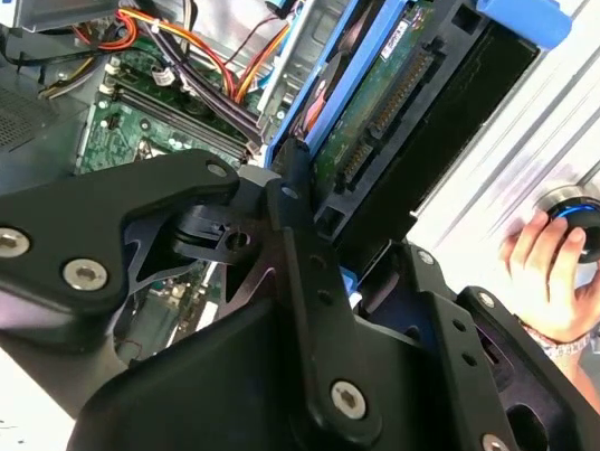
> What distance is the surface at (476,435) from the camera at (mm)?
It's about 70 mm away.
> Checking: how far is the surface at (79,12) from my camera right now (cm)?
The camera is 31 cm from the surface at (79,12).
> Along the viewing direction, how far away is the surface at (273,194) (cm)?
I'd say 11 cm.
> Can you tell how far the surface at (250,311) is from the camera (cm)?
Approximately 8 cm.
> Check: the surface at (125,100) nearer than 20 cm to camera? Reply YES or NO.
NO
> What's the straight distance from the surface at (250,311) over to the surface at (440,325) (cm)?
It comes to 4 cm.
